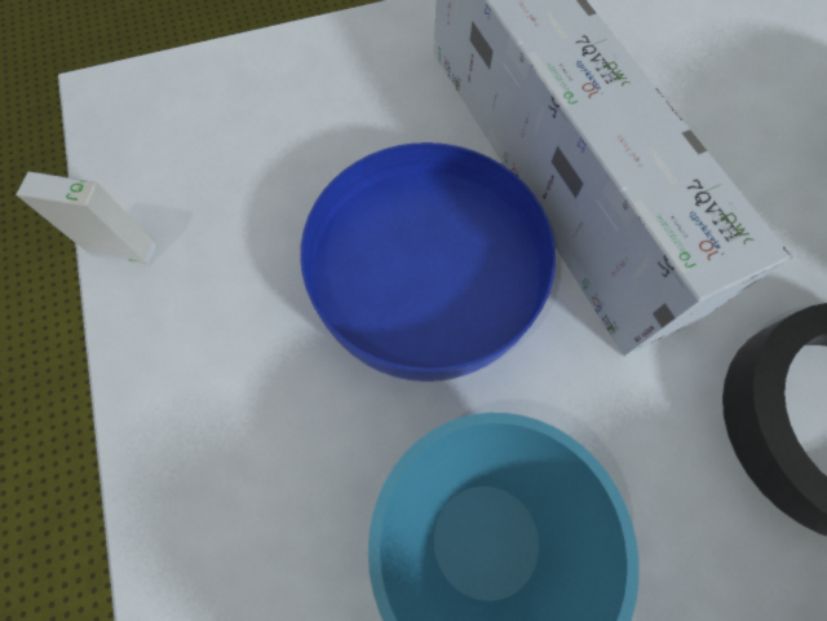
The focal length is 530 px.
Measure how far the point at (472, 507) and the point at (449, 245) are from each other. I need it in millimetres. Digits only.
125

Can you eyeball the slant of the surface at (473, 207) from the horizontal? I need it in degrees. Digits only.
0

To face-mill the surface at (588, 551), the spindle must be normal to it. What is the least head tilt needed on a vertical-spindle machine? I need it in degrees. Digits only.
64

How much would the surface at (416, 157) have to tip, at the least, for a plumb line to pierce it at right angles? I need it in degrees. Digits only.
88

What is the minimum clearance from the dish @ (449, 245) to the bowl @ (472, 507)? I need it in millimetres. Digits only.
27

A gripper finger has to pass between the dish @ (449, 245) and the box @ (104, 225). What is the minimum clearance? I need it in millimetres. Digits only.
82

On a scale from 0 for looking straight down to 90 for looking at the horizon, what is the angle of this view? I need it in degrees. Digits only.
21

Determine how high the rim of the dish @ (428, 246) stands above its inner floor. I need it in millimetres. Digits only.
21

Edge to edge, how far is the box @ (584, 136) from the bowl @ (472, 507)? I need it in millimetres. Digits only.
61

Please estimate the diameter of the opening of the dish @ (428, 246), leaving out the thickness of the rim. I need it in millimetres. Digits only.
115

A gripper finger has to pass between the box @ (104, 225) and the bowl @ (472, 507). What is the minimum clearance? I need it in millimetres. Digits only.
165

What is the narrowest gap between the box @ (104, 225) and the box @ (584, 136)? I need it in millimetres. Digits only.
188

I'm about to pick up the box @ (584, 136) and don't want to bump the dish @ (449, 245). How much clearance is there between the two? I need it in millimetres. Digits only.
8

